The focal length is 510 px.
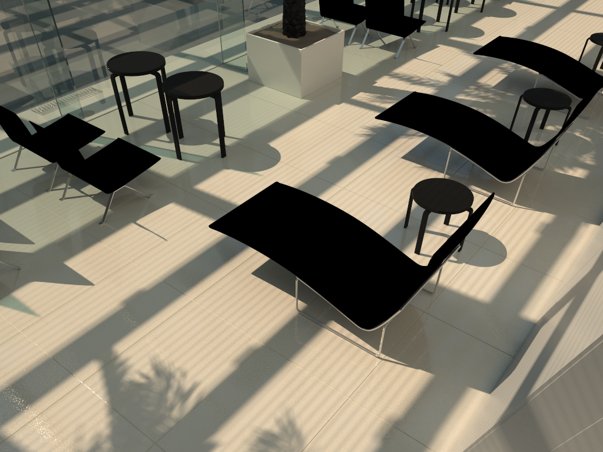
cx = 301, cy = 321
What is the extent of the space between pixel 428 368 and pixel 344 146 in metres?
3.47

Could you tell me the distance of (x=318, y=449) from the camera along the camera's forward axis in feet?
11.4

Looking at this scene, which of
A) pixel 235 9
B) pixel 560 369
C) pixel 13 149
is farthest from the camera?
pixel 235 9

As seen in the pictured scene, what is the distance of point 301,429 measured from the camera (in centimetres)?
358

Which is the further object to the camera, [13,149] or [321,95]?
[321,95]

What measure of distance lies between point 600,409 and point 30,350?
390 cm

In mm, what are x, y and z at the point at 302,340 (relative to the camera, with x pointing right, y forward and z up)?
(12, 4153, -154)

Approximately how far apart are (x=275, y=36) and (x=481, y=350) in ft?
18.2

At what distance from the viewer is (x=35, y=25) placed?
5.60 meters

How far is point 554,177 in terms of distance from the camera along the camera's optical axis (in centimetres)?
589

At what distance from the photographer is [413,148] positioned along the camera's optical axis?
6309 mm

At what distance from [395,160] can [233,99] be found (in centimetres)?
263

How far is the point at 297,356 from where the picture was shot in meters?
4.03

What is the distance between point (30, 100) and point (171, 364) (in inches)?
164

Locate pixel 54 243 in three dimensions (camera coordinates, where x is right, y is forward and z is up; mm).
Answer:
(-2391, 4969, 757)

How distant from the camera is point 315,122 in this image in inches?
266

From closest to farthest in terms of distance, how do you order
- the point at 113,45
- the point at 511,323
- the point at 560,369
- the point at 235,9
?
the point at 560,369
the point at 511,323
the point at 113,45
the point at 235,9

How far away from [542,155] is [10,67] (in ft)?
18.8

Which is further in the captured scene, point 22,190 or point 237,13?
point 237,13

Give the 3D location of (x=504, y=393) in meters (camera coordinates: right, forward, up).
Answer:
(1.28, 3.24, -0.45)

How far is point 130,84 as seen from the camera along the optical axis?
6941mm

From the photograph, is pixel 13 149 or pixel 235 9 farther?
pixel 235 9

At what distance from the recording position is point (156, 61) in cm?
612
